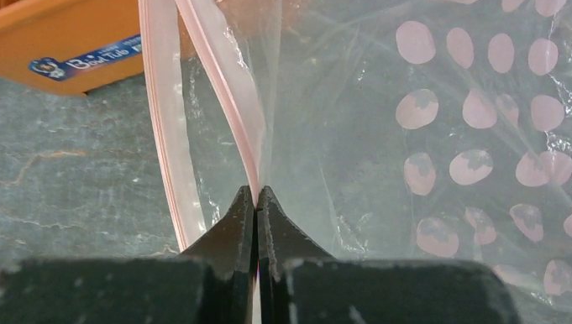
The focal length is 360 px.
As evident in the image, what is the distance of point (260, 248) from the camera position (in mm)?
90

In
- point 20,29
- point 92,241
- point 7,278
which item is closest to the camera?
point 7,278

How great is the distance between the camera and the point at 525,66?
31.5 centimetres

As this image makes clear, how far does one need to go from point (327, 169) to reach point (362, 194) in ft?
0.12

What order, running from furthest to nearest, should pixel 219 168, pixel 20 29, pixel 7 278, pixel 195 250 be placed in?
pixel 219 168 > pixel 20 29 > pixel 195 250 > pixel 7 278

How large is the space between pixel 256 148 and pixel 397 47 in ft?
0.83

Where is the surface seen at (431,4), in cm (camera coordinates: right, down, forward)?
(13.2, -14.4, 33.6)

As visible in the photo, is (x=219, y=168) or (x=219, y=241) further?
(x=219, y=168)

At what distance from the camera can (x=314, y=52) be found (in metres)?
0.34

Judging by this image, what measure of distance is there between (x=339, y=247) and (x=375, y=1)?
0.23m

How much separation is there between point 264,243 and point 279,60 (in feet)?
0.91

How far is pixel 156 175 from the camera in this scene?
372mm

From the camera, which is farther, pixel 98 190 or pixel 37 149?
pixel 37 149

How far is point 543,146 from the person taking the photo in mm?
303

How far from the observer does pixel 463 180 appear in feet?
1.03

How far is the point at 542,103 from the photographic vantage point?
12.08 inches

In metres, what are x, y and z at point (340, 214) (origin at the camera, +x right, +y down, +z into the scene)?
(0.047, 0.045, 0.321)

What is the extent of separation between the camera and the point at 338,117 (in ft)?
1.08

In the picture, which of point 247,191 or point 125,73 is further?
point 125,73

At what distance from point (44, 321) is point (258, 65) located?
0.31 metres

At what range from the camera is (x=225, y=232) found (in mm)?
95

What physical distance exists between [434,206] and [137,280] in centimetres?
31.5

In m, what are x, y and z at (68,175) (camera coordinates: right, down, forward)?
(-0.251, 0.016, 0.400)
